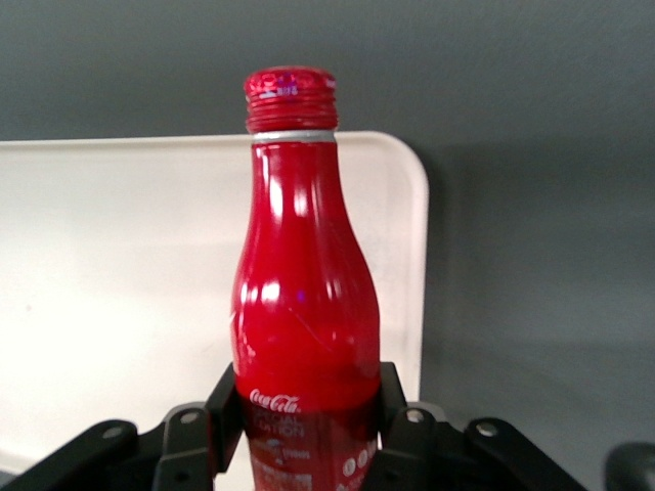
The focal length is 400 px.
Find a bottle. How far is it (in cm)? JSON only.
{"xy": [305, 314], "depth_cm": 10.9}
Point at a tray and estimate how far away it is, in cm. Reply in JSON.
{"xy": [124, 230], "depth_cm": 27.1}
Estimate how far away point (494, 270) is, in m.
0.216
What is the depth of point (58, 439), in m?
0.311
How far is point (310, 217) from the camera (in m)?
0.109
